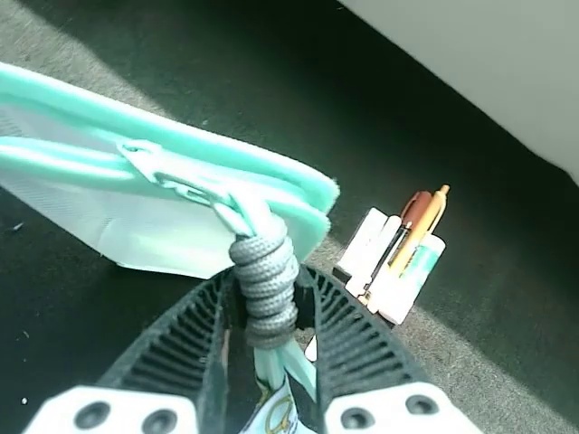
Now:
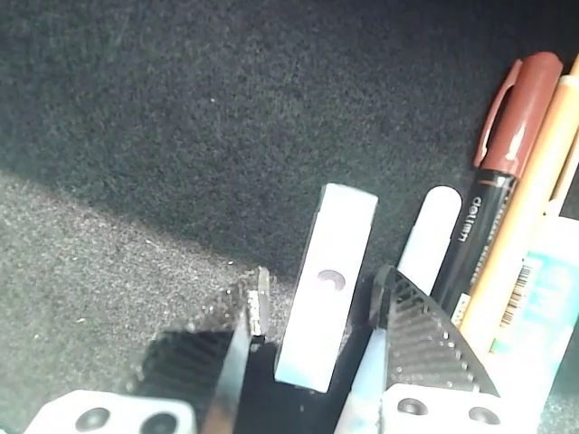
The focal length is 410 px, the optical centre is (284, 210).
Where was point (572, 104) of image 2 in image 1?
[433, 210]
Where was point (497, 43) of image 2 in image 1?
[411, 185]
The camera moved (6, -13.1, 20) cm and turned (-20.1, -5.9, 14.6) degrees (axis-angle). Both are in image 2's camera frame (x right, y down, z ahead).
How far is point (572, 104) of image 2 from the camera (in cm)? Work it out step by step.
Same point in image 1: (433, 210)
Lens distortion: small
With the camera's turn undone = (433, 210) rotated by (20.1, 5.9, -14.6) degrees = (473, 8)
Disparity in x = 473 − 572 = -99 px
Pixels from centre = 473 − 284 = 189 px
Depth = (focal length × move right − pixels from centre × move ahead) ÷ disparity = (410 × 6 − 189 × 20) ÷ (-99) = (2460 − 3780) ÷ (-99) = -1320 ÷ (-99) = 13.3 cm
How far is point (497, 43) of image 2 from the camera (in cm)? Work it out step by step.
Same point in image 1: (411, 185)
Lens distortion: small
With the camera's turn undone = (411, 185) rotated by (20.1, 5.9, -14.6) degrees = (443, -15)
Disparity in y = -15 − 43 = -58 px
Pixels from centre = -15 − 210 = -225 px
Depth = (focal length × move down − pixels from centre × move ahead) ÷ disparity = (410 × (-13.1) − (-225) × 20) ÷ (-58) = (-5371 − (-4500)) ÷ (-58) = -871 ÷ (-58) = 15.0 cm
